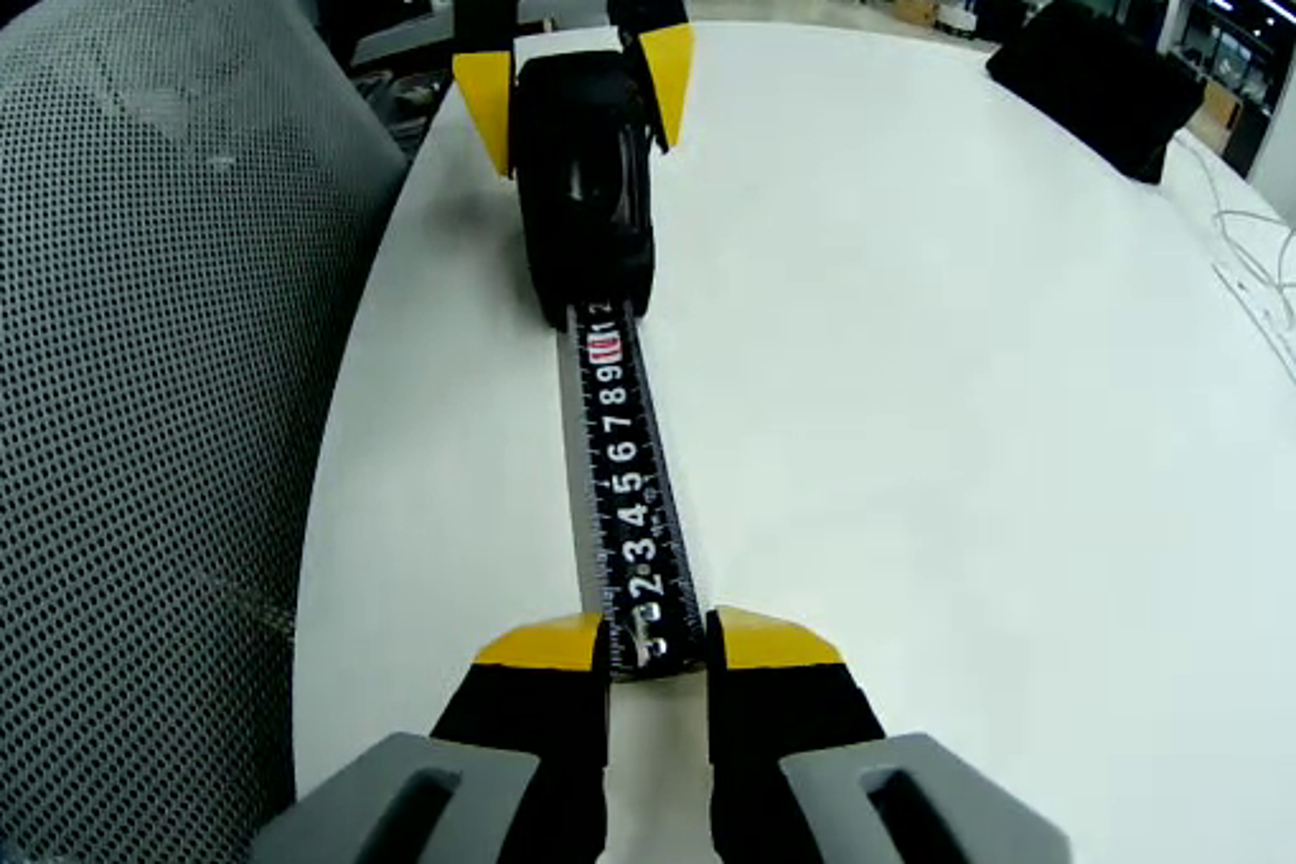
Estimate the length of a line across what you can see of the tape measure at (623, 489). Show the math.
Actual size ~ 2.3 cm
Opposite edges: (587, 495), (670, 482)
Apparent size = sqrt((670 - 587)**2 + (495 - 482)**2) = 84 px
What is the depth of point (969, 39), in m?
3.35
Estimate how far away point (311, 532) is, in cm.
14.1
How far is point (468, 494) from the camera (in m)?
0.15
